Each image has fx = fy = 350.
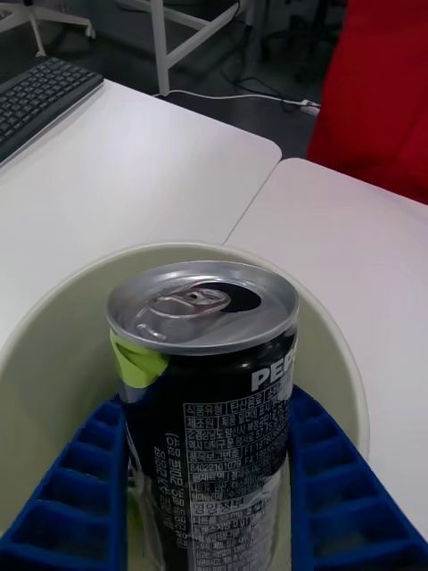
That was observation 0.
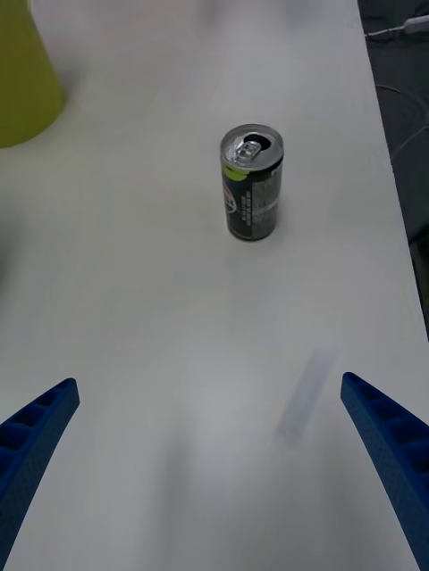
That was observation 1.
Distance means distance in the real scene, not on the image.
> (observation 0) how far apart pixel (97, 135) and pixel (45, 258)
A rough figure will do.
about 0.27 m
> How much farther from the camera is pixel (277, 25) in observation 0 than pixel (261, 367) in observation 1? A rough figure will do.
2.05 m
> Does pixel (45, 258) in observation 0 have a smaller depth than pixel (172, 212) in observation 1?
nope
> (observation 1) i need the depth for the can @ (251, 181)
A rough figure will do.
about 0.29 m
